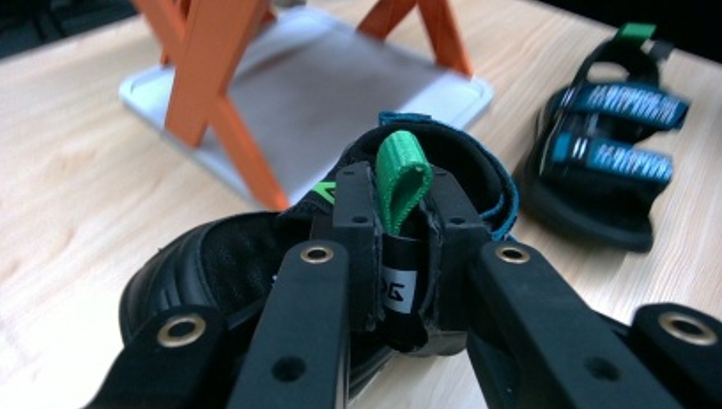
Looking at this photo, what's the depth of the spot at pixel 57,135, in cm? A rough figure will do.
31 centimeters or so.
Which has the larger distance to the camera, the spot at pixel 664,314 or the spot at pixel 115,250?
My answer is the spot at pixel 115,250.
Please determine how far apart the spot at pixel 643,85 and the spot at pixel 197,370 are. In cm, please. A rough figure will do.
Around 30 centimeters, point to point.
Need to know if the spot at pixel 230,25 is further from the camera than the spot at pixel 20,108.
No
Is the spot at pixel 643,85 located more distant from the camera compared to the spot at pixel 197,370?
Yes
